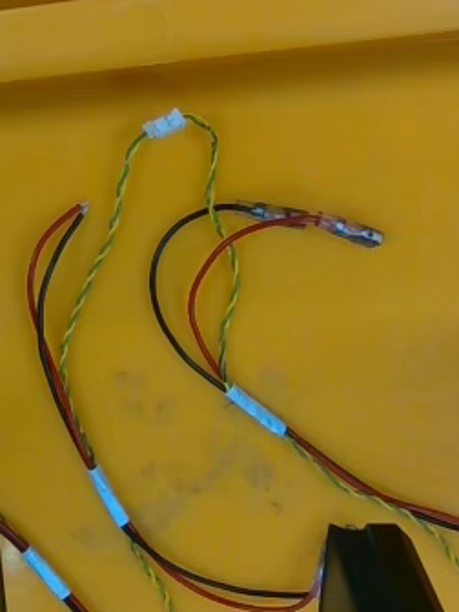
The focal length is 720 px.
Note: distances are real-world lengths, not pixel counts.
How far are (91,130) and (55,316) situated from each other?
0.06 m

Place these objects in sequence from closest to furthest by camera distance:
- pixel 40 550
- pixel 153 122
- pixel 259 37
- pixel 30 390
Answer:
1. pixel 259 37
2. pixel 153 122
3. pixel 30 390
4. pixel 40 550

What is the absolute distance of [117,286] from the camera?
231mm

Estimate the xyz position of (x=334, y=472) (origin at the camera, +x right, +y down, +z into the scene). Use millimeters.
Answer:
(35, 55, 259)

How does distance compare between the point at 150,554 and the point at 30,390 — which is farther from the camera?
the point at 150,554

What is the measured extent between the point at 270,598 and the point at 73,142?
177mm

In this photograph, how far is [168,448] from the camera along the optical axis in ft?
0.83

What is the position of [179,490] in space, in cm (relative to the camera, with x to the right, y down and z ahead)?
(-1.8, 6.3, 25.9)

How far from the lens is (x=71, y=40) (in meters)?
0.14

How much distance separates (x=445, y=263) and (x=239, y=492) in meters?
0.10

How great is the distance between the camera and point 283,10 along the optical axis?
143 mm

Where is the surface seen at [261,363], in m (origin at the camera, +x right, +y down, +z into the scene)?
(0.010, 0.018, 0.244)

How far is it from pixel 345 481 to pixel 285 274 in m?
0.08

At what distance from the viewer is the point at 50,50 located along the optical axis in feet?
0.47

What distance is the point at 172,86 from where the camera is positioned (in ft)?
0.69

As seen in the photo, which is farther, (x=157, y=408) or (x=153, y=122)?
(x=157, y=408)

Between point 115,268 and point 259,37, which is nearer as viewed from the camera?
point 259,37

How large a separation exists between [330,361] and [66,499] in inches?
4.06

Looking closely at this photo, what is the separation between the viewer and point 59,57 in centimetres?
14.3

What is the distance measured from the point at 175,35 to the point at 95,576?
20.1 cm

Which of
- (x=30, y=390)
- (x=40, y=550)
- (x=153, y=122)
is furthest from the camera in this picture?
(x=40, y=550)

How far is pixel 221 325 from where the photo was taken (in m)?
0.24

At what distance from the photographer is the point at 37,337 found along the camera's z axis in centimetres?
23.6
